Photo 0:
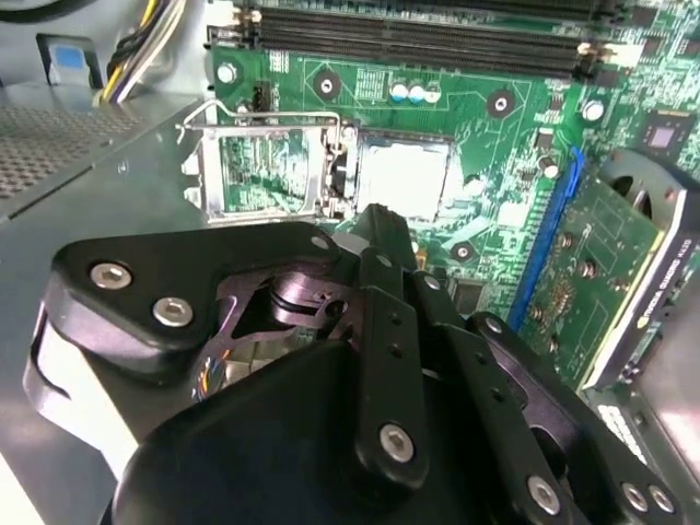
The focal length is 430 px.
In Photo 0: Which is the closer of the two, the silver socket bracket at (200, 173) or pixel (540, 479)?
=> pixel (540, 479)
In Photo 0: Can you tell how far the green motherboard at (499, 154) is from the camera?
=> 20 cm
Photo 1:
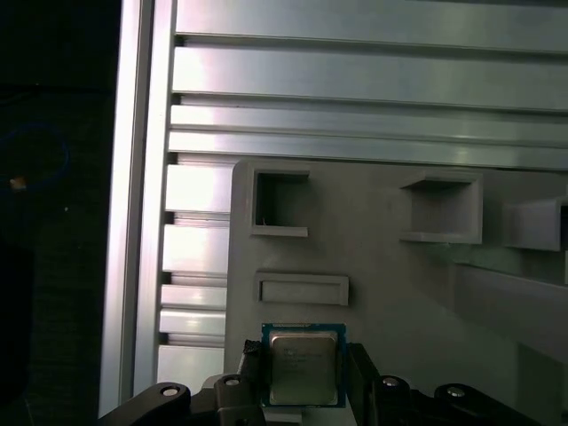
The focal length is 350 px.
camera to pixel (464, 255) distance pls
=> 23 cm
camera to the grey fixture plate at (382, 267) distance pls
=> 22 cm
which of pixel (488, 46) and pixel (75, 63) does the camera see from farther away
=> pixel (75, 63)
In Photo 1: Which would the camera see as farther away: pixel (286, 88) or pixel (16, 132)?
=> pixel (16, 132)
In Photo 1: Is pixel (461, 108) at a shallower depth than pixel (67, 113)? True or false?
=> true
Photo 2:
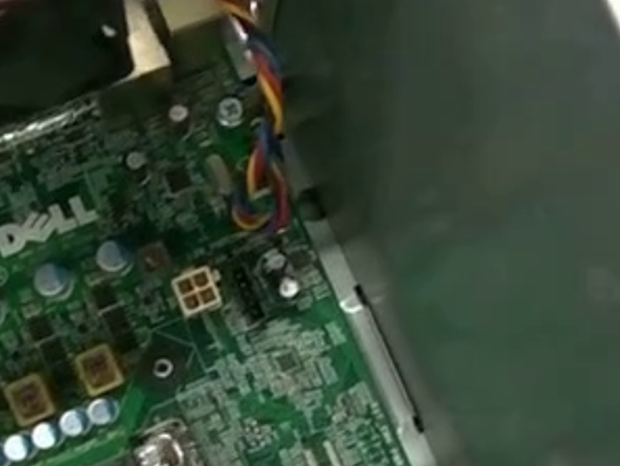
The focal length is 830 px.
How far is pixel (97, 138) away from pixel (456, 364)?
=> 11 cm
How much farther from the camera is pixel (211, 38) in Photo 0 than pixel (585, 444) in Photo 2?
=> 4 cm
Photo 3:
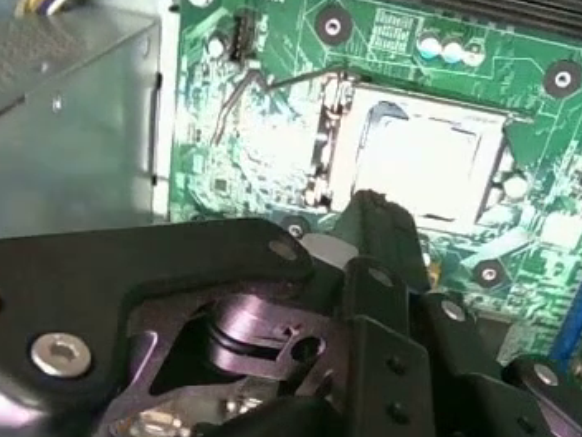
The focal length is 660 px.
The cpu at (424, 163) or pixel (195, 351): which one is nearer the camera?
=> pixel (195, 351)
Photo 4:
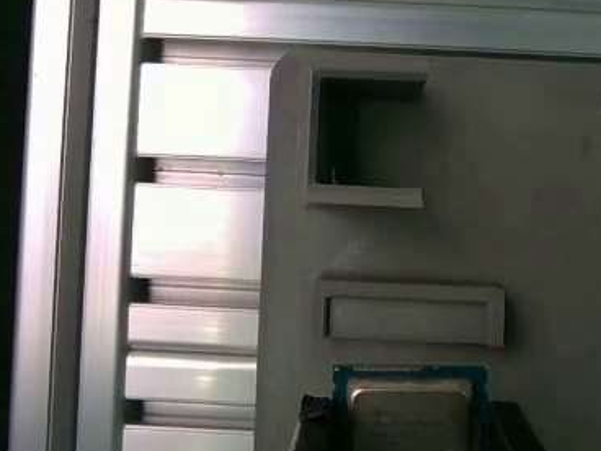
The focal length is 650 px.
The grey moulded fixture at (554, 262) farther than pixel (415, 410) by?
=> 5 cm
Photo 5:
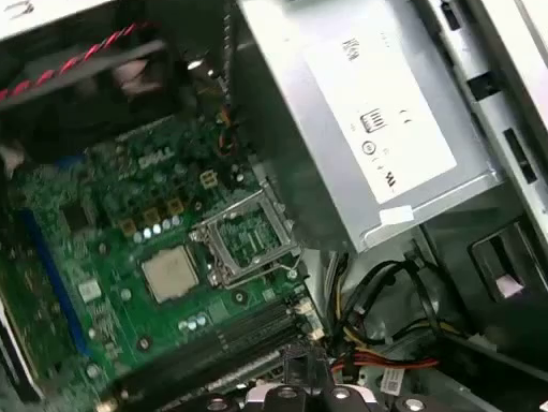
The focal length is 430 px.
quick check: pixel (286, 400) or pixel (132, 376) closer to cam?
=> pixel (286, 400)
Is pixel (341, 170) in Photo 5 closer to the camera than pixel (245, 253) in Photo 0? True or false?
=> false
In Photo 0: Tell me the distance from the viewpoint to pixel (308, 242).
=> 11 cm
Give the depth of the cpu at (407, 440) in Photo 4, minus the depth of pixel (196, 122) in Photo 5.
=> -17 cm
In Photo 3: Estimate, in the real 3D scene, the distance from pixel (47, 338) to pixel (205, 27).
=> 17 cm
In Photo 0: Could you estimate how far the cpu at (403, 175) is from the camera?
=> 20 cm
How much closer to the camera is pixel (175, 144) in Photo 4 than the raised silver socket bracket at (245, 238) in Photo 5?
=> 10 cm
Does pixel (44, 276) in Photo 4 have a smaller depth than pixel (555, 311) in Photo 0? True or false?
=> false
